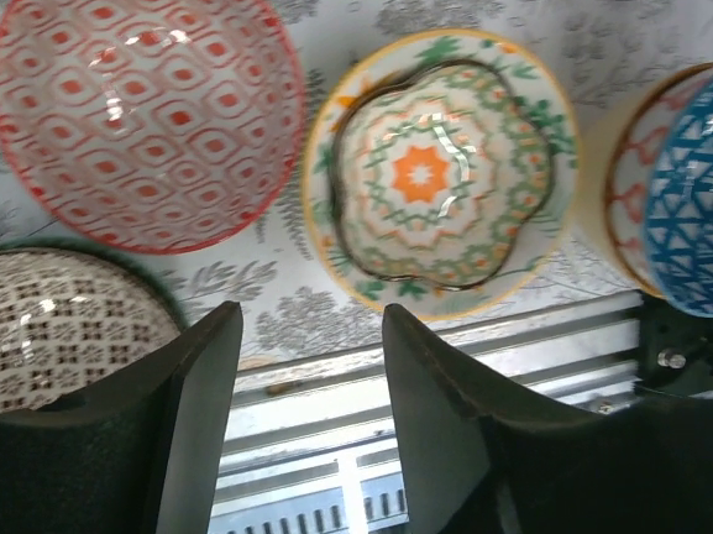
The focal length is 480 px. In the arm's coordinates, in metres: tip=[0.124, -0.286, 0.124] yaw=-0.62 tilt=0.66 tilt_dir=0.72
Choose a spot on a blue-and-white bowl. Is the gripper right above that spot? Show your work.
Blue-and-white bowl: pixel (680, 207)
Where the gripper would land: (276, 231)
Error right in the picture ≈ 0.156 m
Error up in the picture ≈ 0.024 m
Picture right, in the arm's axes = (cos(yaw), sin(yaw)) = (cos(-0.62), sin(-0.62)) = (0.814, -0.581)
Picture up, in the arm's axes = (-sin(yaw), cos(yaw)) = (0.581, 0.814)
Move = error right * picture right + error up * picture up = 0.156 * (0.814, -0.581) + 0.024 * (0.581, 0.814) = (0.141, -0.071) m
Goal = tip + move = (0.124, -0.286) + (0.141, -0.071) = (0.265, -0.357) m
Length of the move = sqrt(0.141^2 + (-0.071)^2) = 0.158 m
Lined up (within 0.02 m)? 0.158 >= 0.02, so no
